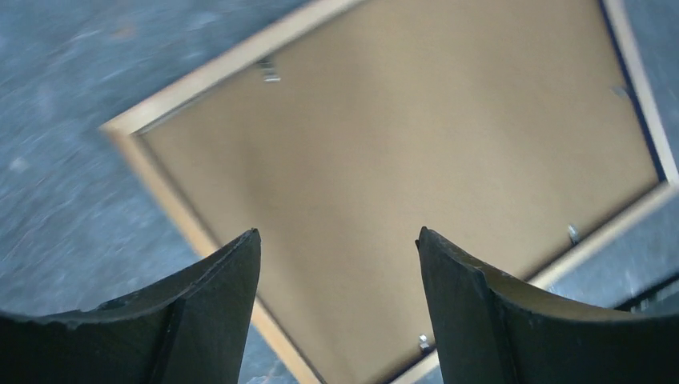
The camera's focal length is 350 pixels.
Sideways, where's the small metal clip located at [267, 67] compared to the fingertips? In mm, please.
Left by 60 mm
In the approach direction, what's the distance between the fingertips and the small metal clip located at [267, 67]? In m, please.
0.18 m
